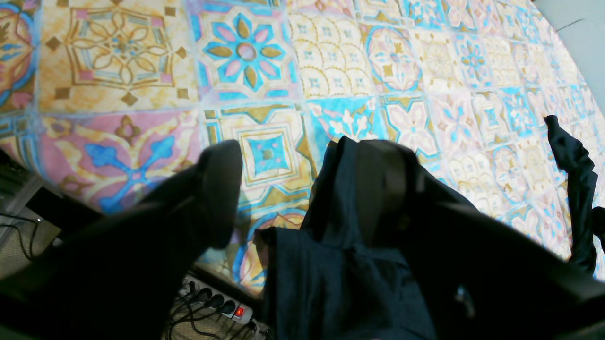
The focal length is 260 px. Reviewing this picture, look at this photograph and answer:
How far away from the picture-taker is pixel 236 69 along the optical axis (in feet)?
0.681

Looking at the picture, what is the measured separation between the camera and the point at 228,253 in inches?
6.85

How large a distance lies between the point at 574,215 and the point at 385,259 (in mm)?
463

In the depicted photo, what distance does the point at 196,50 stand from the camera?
19.5 centimetres

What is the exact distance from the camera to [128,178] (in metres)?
0.158

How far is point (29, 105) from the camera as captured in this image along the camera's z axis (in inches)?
5.73

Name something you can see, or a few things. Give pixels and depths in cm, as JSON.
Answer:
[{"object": "power strip", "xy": [221, 307], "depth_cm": 76.1}, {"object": "t-shirt", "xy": [341, 264], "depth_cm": 18.8}]

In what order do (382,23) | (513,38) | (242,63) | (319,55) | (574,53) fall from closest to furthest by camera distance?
(242,63)
(319,55)
(382,23)
(513,38)
(574,53)

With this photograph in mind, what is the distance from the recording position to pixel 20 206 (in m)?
0.624

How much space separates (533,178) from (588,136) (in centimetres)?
31.5

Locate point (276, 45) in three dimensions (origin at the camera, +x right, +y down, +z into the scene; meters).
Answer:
(-0.027, -0.116, 0.231)

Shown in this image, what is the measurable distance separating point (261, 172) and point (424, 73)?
258 millimetres

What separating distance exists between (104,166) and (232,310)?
75.3 cm

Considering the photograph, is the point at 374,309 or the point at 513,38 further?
the point at 513,38

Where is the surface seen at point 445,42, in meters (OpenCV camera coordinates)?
(0.198, -0.187, 0.364)

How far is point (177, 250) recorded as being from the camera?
0.070 meters

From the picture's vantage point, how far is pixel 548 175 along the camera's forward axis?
0.430 metres

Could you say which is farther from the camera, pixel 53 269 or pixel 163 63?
pixel 163 63
